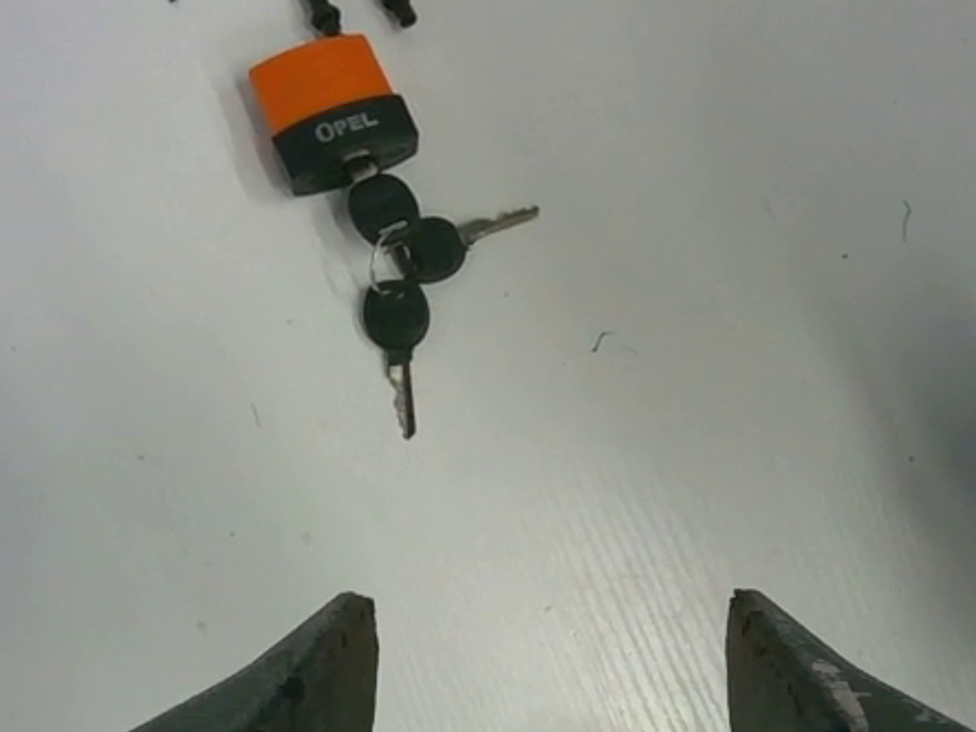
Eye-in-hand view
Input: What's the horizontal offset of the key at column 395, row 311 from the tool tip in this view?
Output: 55 mm left
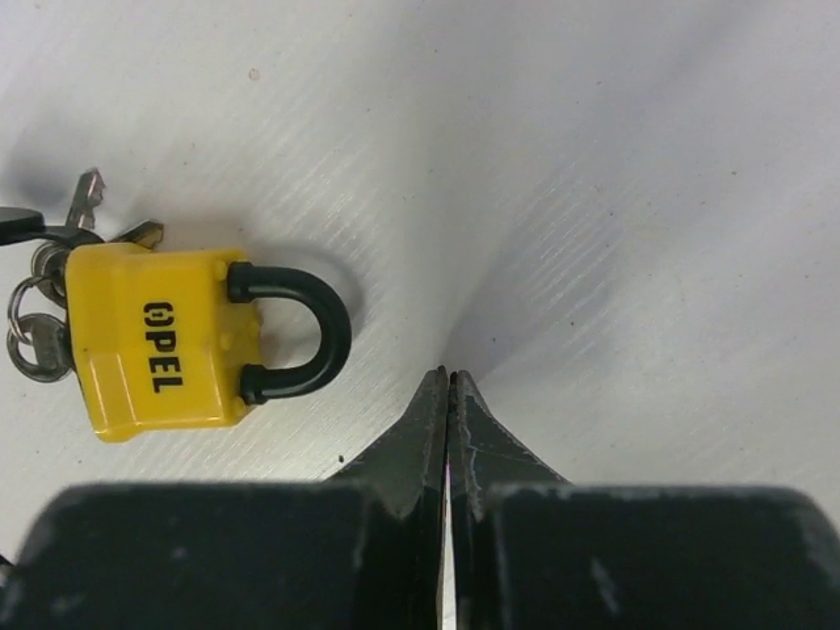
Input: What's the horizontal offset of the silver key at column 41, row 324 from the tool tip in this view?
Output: 106 mm left
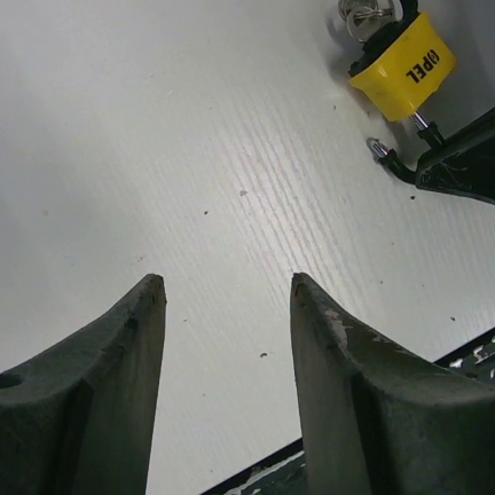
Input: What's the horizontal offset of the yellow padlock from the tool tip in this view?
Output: 93 mm right
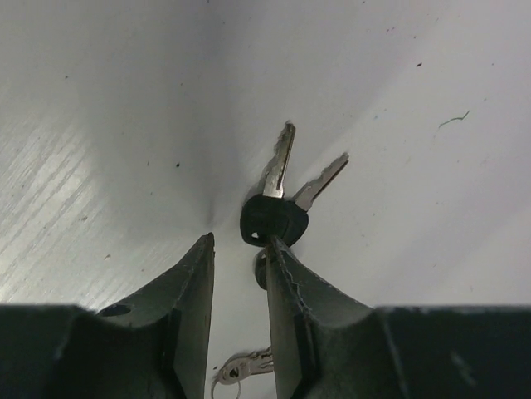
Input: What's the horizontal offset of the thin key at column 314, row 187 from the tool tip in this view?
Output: 34 mm right
